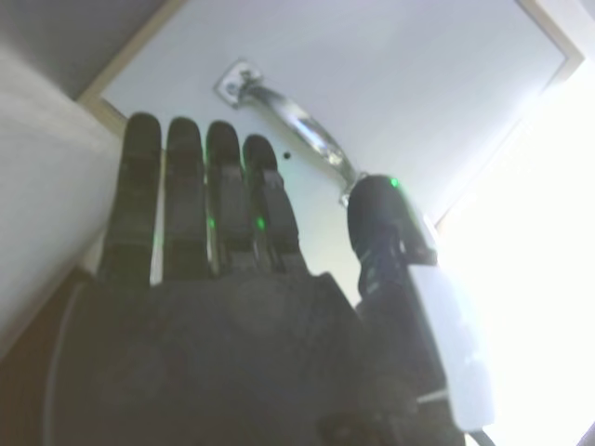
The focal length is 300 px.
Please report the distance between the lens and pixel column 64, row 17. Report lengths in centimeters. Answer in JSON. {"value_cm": 14.9}
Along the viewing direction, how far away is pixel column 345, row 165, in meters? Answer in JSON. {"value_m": 0.198}
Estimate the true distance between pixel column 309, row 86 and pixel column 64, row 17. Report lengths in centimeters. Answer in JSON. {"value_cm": 14.7}
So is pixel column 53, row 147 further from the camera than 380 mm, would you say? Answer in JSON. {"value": false}
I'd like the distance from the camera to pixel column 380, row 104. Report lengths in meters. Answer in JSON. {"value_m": 0.214}
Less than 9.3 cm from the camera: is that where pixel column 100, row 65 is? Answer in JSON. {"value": false}
